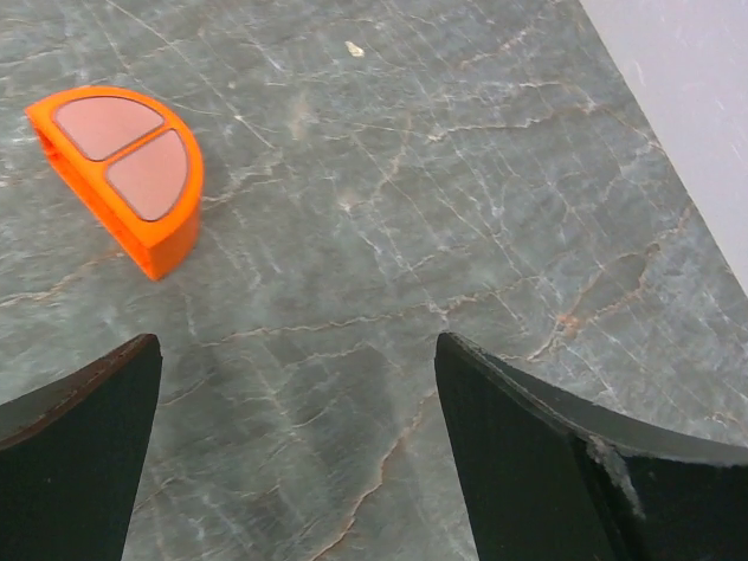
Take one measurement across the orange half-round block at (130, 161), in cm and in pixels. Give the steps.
Actual size ≈ 4.6 cm
Endpoints: (84, 202), (179, 119)
Size in pixels = √((179 - 84)² + (202 - 119)²) = 126 px
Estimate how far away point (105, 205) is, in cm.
17.6
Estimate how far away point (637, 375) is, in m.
0.21
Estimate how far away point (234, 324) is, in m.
0.18
